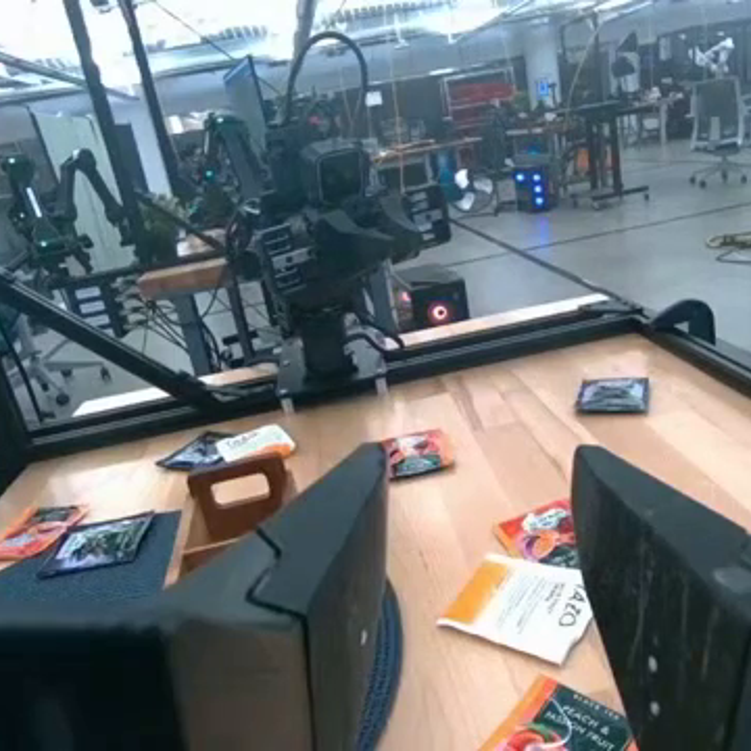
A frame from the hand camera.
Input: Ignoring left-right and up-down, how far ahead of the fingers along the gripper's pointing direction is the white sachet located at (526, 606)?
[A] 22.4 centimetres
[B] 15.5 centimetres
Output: A
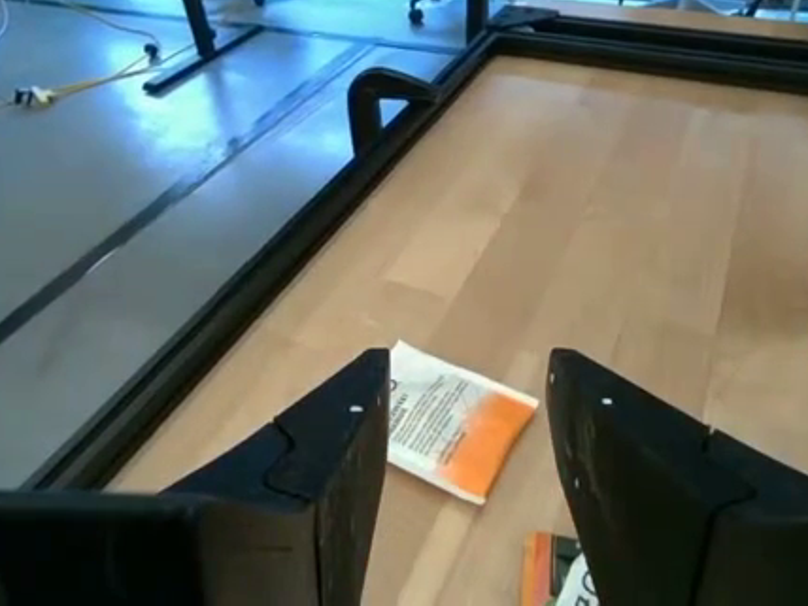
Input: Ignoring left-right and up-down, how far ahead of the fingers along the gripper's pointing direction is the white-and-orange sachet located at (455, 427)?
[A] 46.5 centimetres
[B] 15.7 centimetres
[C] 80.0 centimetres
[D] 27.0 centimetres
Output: B
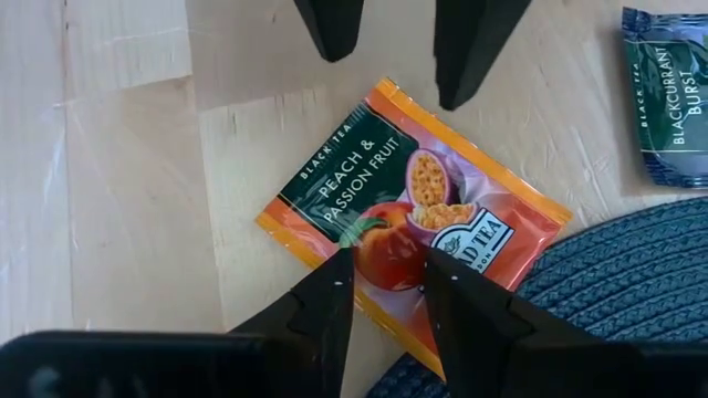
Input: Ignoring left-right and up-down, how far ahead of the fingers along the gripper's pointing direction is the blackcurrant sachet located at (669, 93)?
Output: 2.6 centimetres
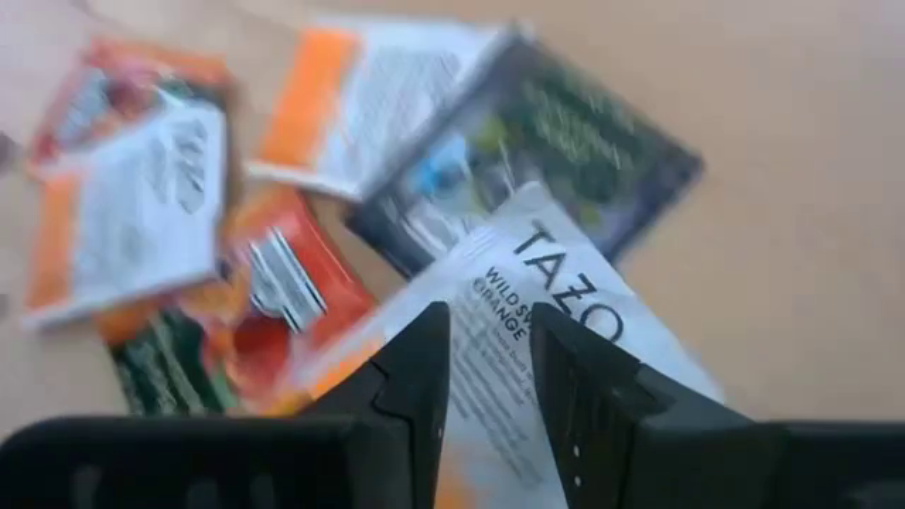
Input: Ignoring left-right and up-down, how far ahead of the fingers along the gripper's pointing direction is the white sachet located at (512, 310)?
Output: 1.2 centimetres
